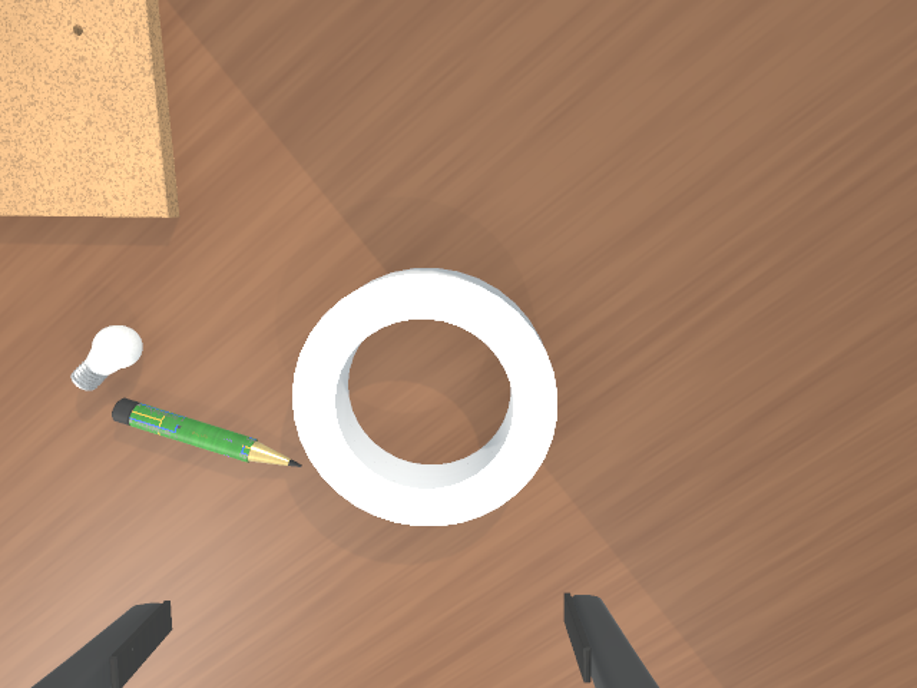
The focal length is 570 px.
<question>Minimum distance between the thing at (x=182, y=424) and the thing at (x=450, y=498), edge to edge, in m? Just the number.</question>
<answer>0.014</answer>
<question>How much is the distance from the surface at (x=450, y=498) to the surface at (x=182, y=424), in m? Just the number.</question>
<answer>0.129</answer>
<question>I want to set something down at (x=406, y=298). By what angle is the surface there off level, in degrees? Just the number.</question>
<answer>0</answer>
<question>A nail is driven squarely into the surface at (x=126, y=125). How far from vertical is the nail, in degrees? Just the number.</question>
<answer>0</answer>
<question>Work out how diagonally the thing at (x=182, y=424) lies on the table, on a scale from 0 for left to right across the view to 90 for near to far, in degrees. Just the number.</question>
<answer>18</answer>
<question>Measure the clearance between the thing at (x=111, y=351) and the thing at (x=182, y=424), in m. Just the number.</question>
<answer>0.010</answer>
